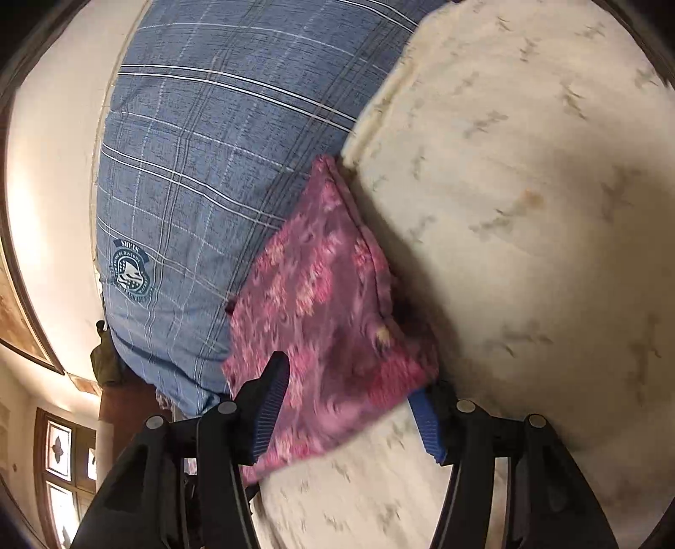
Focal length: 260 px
The range from the camera to point (358, 155) is 9 inches.
The additional distance from the camera to point (299, 186), beyond point (541, 382), is 9 inches.
Point (557, 220) lies at roughly 3 inches from the camera.
The distance from point (411, 469) to point (253, 181) is 12 inches.
The distance from the camera to point (369, 197) is 7 inches.
The actual distance between point (369, 197) and point (557, 220) is close to 6 inches.
